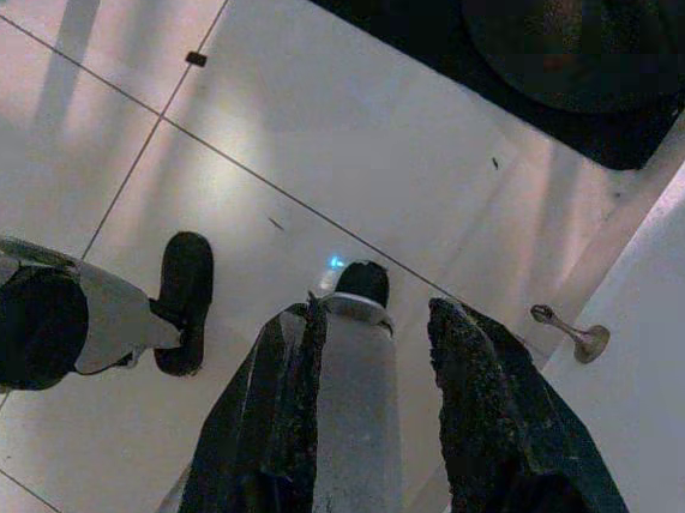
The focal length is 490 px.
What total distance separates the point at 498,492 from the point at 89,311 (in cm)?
39.1

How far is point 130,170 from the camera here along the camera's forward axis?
0.674 m

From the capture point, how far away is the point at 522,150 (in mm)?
634

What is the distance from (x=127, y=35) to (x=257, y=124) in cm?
23.4

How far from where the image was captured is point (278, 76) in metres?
0.662

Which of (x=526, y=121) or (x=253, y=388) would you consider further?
(x=526, y=121)

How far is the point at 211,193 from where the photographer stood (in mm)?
665

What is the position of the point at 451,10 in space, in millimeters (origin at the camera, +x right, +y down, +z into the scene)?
(144, -326, 642)

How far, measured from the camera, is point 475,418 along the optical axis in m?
0.082

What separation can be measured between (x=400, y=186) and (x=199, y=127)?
0.944 feet

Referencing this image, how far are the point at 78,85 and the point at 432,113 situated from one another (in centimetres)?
50.3

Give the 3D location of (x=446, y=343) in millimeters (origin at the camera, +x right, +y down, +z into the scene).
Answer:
(22, 18, 104)

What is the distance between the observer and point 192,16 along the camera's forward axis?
677 mm

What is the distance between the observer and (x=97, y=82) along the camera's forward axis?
2.245 ft

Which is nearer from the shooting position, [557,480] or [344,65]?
[557,480]

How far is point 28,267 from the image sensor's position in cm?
33.2

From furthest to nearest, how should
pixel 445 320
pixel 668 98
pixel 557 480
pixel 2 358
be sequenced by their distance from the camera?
pixel 668 98 → pixel 2 358 → pixel 445 320 → pixel 557 480

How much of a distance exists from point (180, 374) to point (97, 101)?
0.404 meters

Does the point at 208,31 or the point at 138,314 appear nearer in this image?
the point at 138,314

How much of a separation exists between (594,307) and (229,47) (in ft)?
1.867

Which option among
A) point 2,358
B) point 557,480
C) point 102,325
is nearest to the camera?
point 557,480

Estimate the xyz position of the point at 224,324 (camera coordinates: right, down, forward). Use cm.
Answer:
(-16.3, 9.3, 66.7)

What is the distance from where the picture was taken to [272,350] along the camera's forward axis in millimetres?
85
